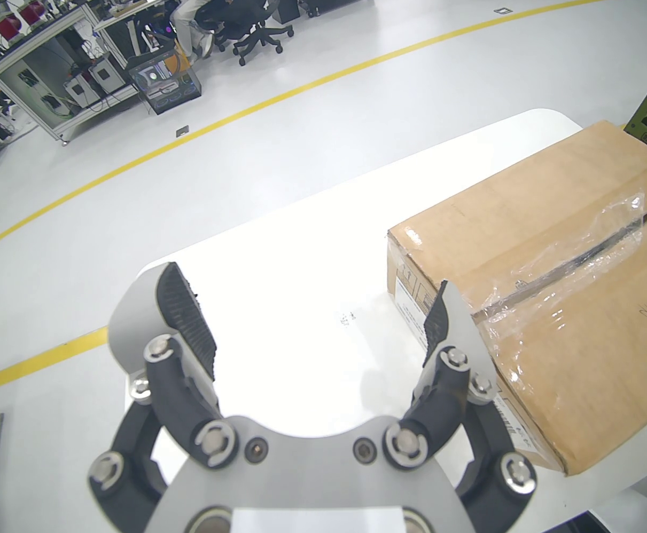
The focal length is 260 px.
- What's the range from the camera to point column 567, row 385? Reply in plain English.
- The camera is separated from point column 567, row 385 by 0.18 meters.
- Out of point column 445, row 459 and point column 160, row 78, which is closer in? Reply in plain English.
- Measured from the camera, the closer of point column 445, row 459 and point column 160, row 78 is point column 445, row 459.
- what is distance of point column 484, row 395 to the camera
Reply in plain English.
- From the look of it, point column 484, row 395 is 0.08 meters from the camera.
